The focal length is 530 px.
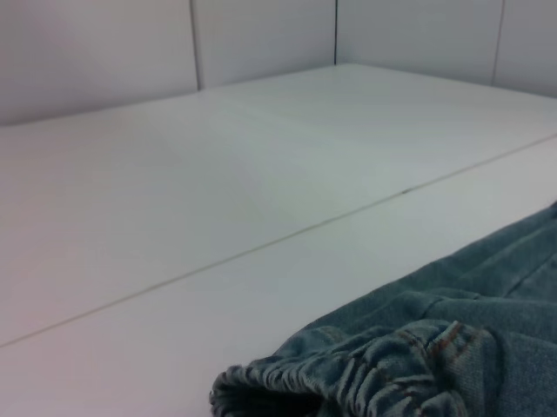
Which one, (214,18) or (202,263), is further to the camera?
(214,18)

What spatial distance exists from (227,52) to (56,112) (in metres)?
0.349

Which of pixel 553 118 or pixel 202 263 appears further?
pixel 553 118

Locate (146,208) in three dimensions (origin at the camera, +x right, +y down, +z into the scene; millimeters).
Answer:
(-130, -3, 550)

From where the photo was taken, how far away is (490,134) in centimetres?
73.5

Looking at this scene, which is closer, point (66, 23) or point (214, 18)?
point (66, 23)

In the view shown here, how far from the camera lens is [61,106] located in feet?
2.929

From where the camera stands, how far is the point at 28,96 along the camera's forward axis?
0.857m

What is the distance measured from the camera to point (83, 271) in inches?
17.33

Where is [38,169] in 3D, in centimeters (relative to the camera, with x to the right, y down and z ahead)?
(-29.1, -5.2, 66.7)

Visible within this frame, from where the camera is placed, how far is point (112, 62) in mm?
920

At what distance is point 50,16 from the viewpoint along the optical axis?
837 millimetres

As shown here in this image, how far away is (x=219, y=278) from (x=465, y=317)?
18.5 centimetres

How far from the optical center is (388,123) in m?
0.797

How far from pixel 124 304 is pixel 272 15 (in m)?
0.853

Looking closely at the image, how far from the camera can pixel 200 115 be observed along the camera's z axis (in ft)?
2.890

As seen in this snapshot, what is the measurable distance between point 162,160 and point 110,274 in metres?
0.275
